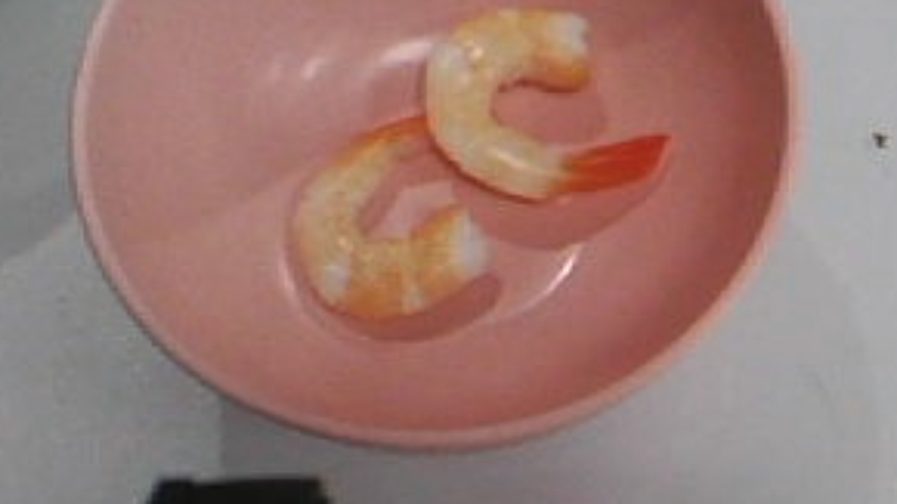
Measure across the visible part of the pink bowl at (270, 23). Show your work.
Physical size ≈ 13.3 cm
Opposite edges: (72, 126), (793, 126)
Apparent size = 793 − 72 = 721 px
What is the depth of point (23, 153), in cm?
34.3
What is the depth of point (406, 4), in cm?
32.9
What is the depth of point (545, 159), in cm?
32.1
